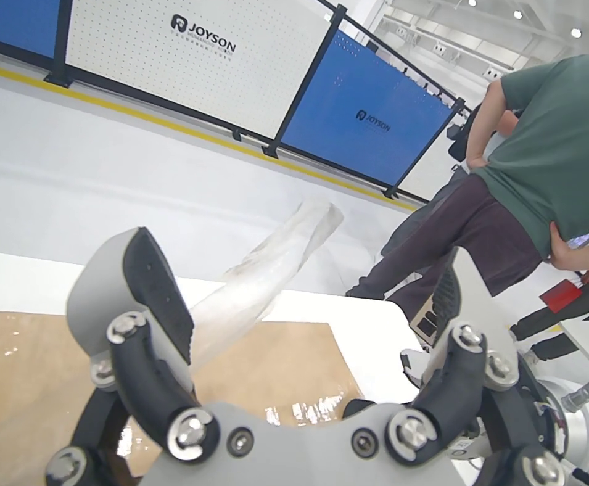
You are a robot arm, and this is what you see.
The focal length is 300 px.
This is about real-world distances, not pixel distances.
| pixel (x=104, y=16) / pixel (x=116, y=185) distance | 3 feet |
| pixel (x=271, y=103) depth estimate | 7 feet |
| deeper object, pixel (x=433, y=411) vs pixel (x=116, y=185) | pixel (x=116, y=185) |
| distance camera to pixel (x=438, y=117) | 9 feet |
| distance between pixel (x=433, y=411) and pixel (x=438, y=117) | 10 feet |
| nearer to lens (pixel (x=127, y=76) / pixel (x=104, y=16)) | pixel (x=104, y=16) |
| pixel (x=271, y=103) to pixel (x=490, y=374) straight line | 8 feet |
